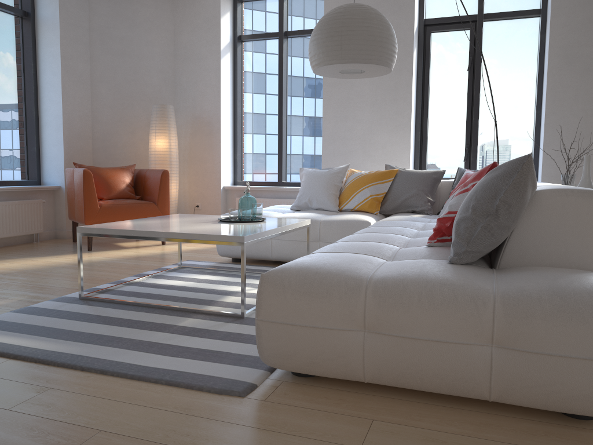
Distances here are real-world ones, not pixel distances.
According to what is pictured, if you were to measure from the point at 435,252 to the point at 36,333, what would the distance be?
6.14ft

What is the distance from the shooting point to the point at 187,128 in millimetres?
6465

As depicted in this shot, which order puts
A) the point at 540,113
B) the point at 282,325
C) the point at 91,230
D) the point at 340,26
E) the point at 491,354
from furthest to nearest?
the point at 540,113, the point at 340,26, the point at 91,230, the point at 282,325, the point at 491,354

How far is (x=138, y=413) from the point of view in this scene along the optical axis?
5.42 ft

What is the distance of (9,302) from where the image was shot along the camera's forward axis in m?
3.01

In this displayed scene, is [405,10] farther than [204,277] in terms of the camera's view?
Yes

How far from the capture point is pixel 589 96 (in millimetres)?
4942

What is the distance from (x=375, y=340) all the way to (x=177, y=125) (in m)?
5.33

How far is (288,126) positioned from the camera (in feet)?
21.3

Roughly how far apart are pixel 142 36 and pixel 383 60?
4035 millimetres

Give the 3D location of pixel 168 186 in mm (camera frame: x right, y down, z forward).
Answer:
(-1338, -373, 5383)

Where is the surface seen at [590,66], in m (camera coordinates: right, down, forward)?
(2.81, -1.49, 4.92)

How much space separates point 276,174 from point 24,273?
3.42 metres

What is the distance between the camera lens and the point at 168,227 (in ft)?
9.97

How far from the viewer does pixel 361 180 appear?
458cm

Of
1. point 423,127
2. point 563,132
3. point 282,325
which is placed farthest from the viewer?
point 423,127

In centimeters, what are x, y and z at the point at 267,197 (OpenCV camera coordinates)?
(-35, -30, 633)

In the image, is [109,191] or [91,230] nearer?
[91,230]

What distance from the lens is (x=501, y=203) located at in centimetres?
189

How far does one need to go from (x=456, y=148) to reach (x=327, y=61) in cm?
303

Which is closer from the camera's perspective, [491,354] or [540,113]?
[491,354]

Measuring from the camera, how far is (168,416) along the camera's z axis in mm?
1634

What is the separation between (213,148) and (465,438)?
5.32 meters
